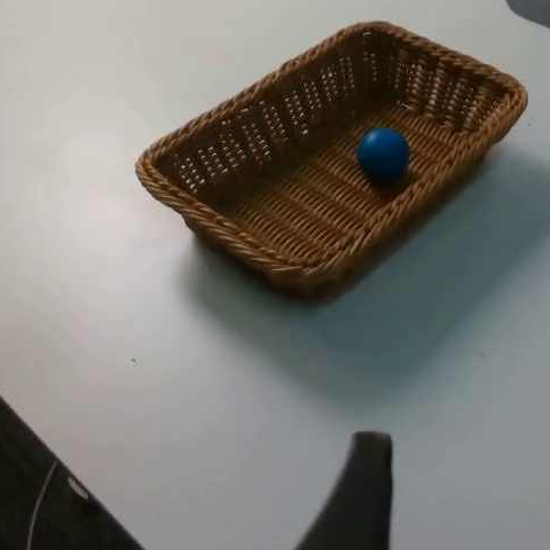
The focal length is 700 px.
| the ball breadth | 4.6 cm. |
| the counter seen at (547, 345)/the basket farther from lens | The basket. |
